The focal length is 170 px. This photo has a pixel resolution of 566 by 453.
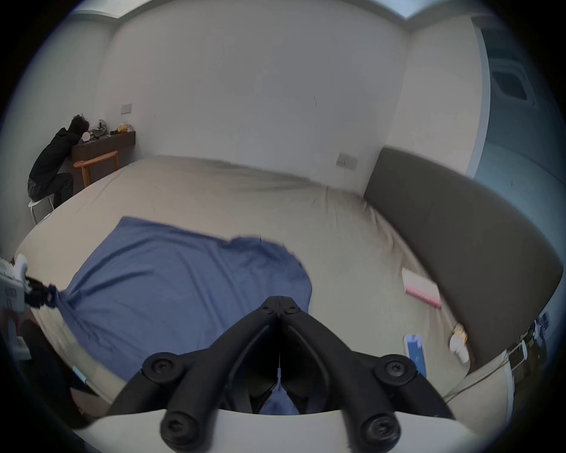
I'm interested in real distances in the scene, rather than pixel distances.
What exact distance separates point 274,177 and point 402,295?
1.07 metres

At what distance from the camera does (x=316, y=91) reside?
986mm

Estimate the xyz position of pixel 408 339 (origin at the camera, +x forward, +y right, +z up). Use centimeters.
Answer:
(33.1, 37.0, -33.3)

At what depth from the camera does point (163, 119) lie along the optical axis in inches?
40.65

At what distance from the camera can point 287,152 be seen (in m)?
1.25

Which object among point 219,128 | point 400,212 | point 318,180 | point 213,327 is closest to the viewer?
point 213,327

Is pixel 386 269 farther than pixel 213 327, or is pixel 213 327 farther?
pixel 386 269

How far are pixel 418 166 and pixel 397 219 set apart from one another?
36.4 centimetres

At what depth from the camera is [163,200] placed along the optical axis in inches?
24.80

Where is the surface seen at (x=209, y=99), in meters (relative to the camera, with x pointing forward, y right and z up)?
(0.994, -0.572, 0.991)

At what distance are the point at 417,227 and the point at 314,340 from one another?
98.7 cm

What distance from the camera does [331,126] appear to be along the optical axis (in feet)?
3.70

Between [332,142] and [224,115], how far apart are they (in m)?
0.87

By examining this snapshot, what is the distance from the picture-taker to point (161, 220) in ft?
1.72

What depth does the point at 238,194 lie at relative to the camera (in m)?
0.83

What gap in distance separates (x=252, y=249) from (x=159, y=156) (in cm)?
141.8

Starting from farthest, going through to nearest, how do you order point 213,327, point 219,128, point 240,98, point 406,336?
1. point 219,128
2. point 240,98
3. point 406,336
4. point 213,327

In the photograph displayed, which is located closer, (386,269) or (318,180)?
(386,269)

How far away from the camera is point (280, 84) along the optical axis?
96.0 cm

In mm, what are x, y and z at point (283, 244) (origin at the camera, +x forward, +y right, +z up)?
(583, 0, -63)

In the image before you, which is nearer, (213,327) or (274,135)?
(213,327)

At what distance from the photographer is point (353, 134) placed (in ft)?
3.78

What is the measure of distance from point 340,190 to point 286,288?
3.729 feet
